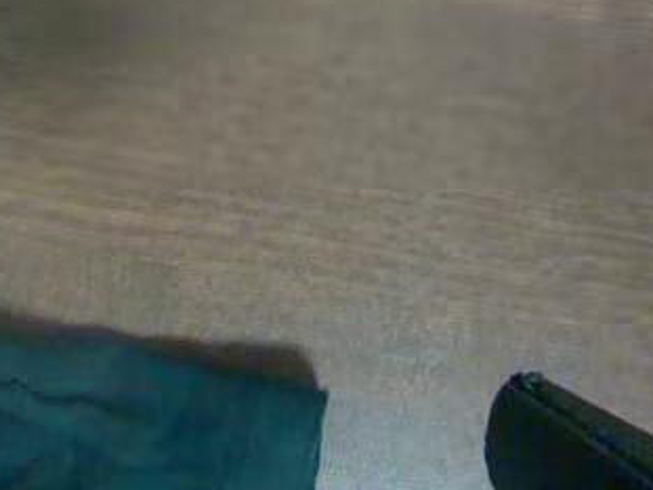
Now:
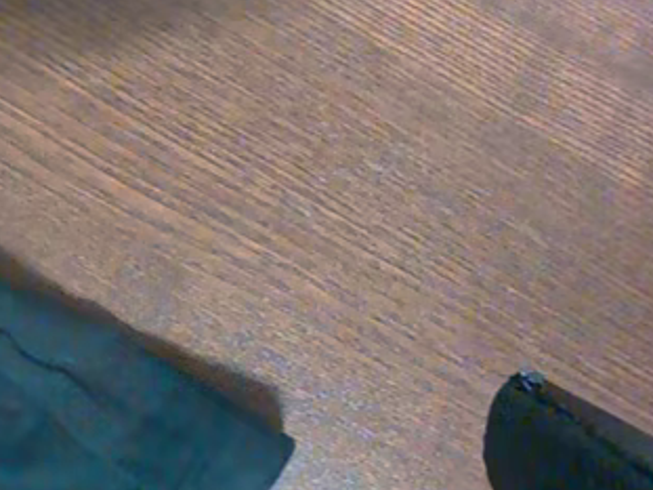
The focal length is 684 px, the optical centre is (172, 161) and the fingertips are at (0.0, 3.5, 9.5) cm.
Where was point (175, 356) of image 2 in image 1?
[187, 350]
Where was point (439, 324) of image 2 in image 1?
[441, 230]
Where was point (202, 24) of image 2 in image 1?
[114, 25]
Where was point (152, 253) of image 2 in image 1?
[134, 260]
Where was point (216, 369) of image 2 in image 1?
[231, 348]
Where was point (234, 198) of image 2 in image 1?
[194, 180]
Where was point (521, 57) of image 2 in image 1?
out of view
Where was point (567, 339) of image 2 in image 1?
[578, 198]
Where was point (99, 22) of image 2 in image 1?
[10, 60]
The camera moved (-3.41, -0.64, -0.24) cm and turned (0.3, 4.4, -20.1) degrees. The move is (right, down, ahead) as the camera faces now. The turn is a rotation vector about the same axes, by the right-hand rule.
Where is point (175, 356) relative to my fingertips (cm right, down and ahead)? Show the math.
Match in image 1: (187, 350)
Lens distortion: small
With the camera's turn undone = (187, 350) rotated by (-0.3, -4.4, 20.1) degrees = (69, 339)
Disparity in x = 69 - 175 = -106 px
Pixels from centre = 69 - 172 = -103 px
Depth = (focal length × move right - pixels from centre × move ahead) / disparity = (684 × (-3.41) - (-103) × (-0.24)) / (-106) = (-2332.44 - 24.72) / (-106) = -2357.16 / (-106) = 22.2 cm
Right of the camera = (x - centre x) × depth / focal length = (175 - 172) × 22.2 / 684 = 0.1 cm
Down from the camera = (y - centre y) × depth / focal length = (356 - 161) × 22.2 / 684 = 6.3 cm
From the fingertips = (right, down, depth) - fingertips = (0.1, 6.3, 22.2) - (0.0, 3.5, 9.5) = (0.1, 2.8, 12.7) cm
Would closing now pinch that exact spot? no
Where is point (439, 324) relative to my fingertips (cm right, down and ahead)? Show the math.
Match in image 1: (441, 230)
Lens distortion: small
With the camera's turn undone = (441, 230) rotated by (-0.3, -4.4, 20.1) degrees = (344, 309)
Disparity in x = 344 - 439 = -95 px
Pixels from centre = 344 - 172 = 172 px
Depth = (focal length × move right - pixels from centre × move ahead) / disparity = (684 × (-3.41) - 172 × (-0.24)) / (-95) = (-2332.44 - (-41.28)) / (-95) = -2291.16 / (-95) = 24.1 cm
Right of the camera = (x - centre x) × depth / focal length = (439 - 172) × 24.1 / 684 = 9.4 cm
Down from the camera = (y - centre y) × depth / focal length = (324 - 161) × 24.1 / 684 = 5.7 cm
From the fingertips = (right, down, depth) - fingertips = (9.4, 5.7, 24.1) - (0.0, 3.5, 9.5) = (9.4, 2.2, 14.6) cm
Would closing now pinch that exact spot? no
